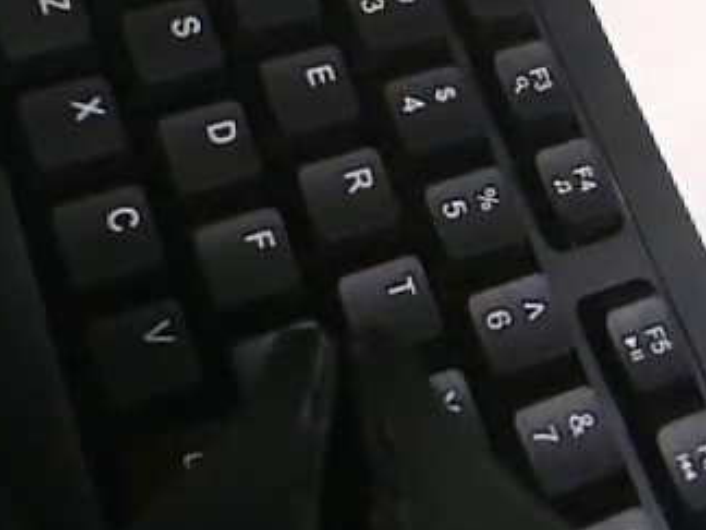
Please report the distance between the lens and the spot at [336, 131].
[A] 36.1 centimetres [B] 17.6 centimetres [C] 8.6 centimetres [D] 74.1 centimetres
[B] 17.6 centimetres
At what distance from the camera does the spot at [203, 77] appear?
[A] 17.3 centimetres [B] 28.1 centimetres [C] 10.6 centimetres [D] 45.6 centimetres
[A] 17.3 centimetres
depth of the spot at [114, 27]
[A] 9.0 centimetres [B] 17.3 centimetres
[B] 17.3 centimetres
